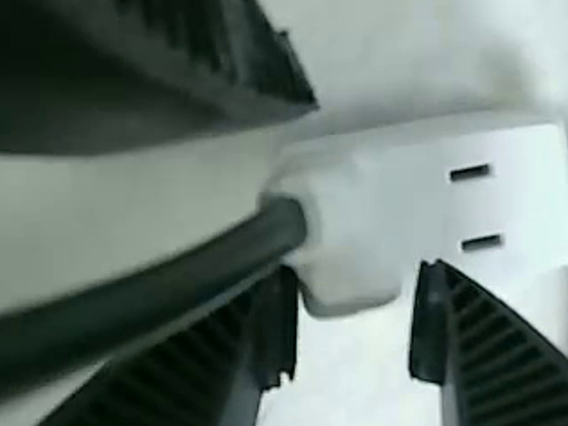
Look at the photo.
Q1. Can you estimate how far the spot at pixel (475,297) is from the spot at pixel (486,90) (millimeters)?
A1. around 54mm

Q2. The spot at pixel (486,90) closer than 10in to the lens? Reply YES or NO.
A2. YES

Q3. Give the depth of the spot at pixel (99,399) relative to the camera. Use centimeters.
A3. around 9.7cm

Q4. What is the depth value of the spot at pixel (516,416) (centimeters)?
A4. around 9.2cm

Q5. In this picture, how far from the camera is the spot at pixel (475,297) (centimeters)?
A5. around 11.8cm

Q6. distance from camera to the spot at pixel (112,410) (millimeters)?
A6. around 96mm

